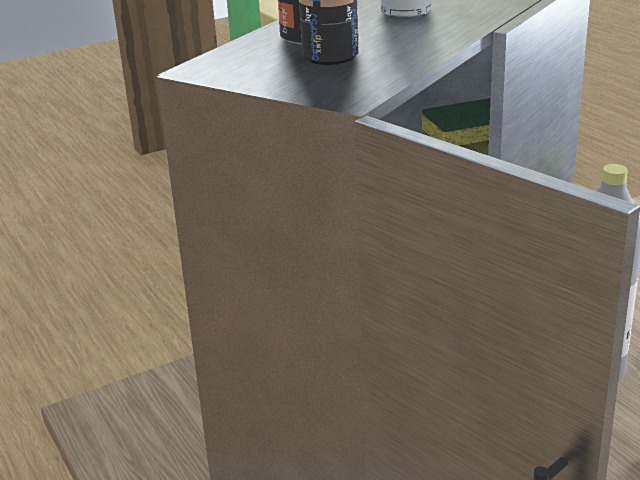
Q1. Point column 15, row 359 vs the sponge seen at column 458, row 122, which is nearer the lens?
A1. It looks like the sponge seen at column 458, row 122 is nearer.

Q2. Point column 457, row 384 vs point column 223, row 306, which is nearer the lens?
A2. It looks like point column 457, row 384 is nearer.

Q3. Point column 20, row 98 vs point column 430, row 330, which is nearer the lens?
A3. It looks like point column 430, row 330 is nearer.

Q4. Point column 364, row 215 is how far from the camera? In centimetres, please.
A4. I'd estimate 80.9 cm.

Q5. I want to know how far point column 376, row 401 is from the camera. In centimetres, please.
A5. Looks like 89.5 cm.

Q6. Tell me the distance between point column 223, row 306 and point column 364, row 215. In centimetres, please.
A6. About 23.0 cm.

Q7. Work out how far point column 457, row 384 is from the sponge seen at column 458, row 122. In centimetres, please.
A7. The distance is about 44.5 cm.

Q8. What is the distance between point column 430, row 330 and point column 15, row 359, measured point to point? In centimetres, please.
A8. Around 236.5 cm, point to point.

